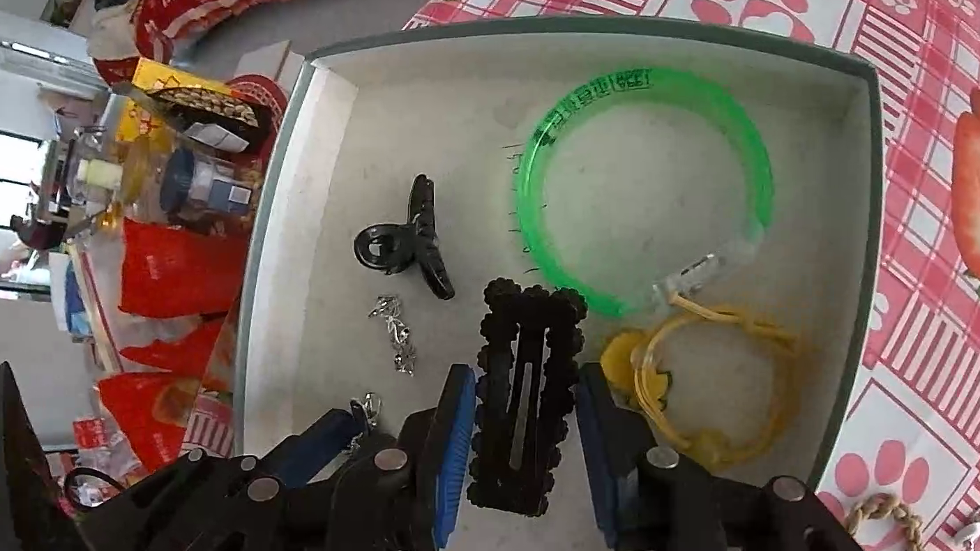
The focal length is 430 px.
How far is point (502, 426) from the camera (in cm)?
12.3
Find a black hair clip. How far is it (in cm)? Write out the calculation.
Pixel: (387, 245)
Opposite edges: (354, 252), (436, 236)
Apparent size = √((436 − 354)² + (252 − 236)²) = 84 px
Physical size ≈ 2.8 cm
Depth = focal length × physical size ÷ apparent size = 430 × 2.8 ÷ 84 = 14.3 cm
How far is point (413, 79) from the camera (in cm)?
15.8
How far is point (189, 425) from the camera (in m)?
0.184
